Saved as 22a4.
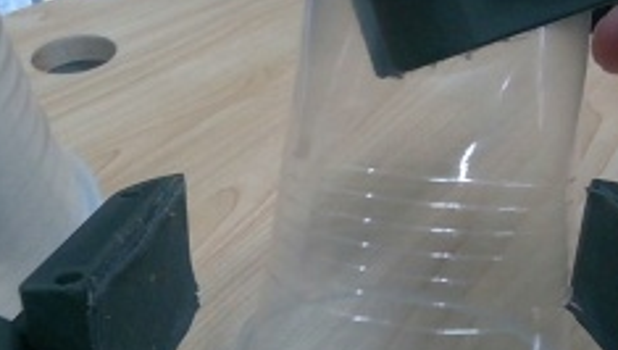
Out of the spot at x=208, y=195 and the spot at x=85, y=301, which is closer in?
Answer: The spot at x=85, y=301 is closer to the camera.
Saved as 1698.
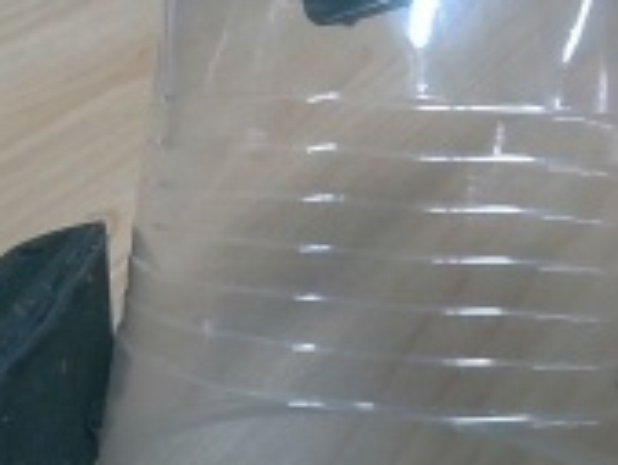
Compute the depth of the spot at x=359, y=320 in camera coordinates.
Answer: It's roughly 0.070 m from the lens.
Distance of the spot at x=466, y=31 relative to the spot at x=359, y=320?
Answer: 0.026 m
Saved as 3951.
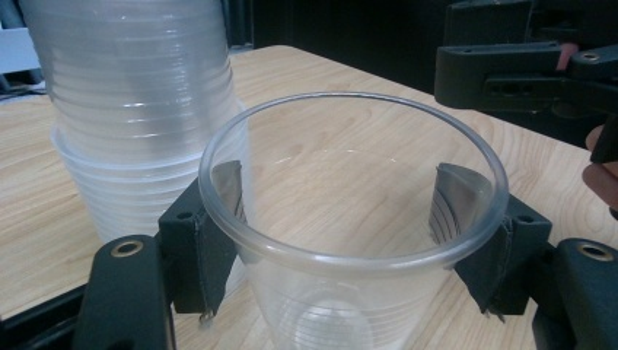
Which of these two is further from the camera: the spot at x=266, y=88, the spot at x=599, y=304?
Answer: The spot at x=266, y=88 is more distant.
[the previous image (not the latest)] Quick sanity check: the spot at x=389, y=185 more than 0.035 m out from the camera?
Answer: yep
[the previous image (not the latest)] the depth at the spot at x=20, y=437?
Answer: About 0.070 m from the camera.
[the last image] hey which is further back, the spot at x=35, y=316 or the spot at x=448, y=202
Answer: My answer is the spot at x=448, y=202.
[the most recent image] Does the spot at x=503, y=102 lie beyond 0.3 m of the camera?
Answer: nope
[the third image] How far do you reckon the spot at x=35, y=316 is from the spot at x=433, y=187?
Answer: About 0.116 m apart.
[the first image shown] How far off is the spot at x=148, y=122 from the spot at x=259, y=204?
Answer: About 0.087 m.
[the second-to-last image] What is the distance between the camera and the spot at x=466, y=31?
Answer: It's about 0.068 m away.
